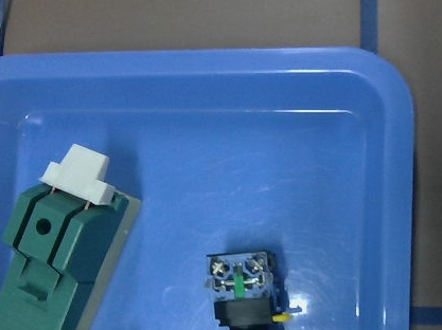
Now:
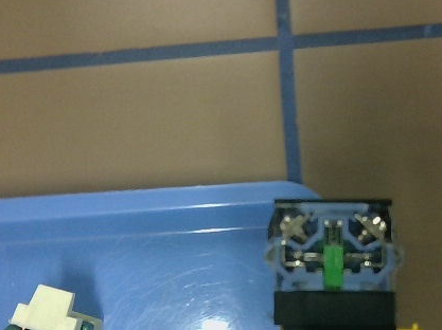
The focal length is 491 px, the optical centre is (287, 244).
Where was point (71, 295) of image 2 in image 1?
[104, 158]
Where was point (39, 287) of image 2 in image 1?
[74, 146]
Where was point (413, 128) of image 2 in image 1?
out of view
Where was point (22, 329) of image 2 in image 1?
[52, 189]
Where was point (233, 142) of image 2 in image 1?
[304, 11]
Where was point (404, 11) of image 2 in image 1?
out of view
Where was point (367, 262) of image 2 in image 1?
moved
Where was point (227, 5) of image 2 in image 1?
out of view
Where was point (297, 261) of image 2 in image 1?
moved
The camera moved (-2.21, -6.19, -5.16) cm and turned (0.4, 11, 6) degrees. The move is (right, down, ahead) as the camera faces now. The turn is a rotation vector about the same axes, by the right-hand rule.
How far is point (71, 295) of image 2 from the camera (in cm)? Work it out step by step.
Match in image 1: (104, 158)
Lens distortion: small
Without the rotation = (104, 158) rotated by (-0.4, -11, -6) degrees = (-22, 180)
Disparity in y = 180 - 295 = -115 px
Pixels from centre = 180 - 244 = -64 px
Depth = (focal length * move down - pixels from centre * move ahead) / disparity = (491 * (-6.19) - (-64) * (-5.16)) / (-115) = (-3039.29 - 330.24) / (-115) = -3369.53 / (-115) = 29.3 cm
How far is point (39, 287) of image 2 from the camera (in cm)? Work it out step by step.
Match in image 1: (74, 146)
Lens distortion: small
Without the rotation = (74, 146) rotated by (-0.4, -11, -6) degrees = (-60, 169)
Disparity in y = 169 - 287 = -118 px
Pixels from centre = 169 - 244 = -75 px
Depth = (focal length * move down - pixels from centre * move ahead) / disparity = (491 * (-6.19) - (-75) * (-5.16)) / (-118) = (-3039.29 - 387) / (-118) = -3426.29 / (-118) = 29.0 cm
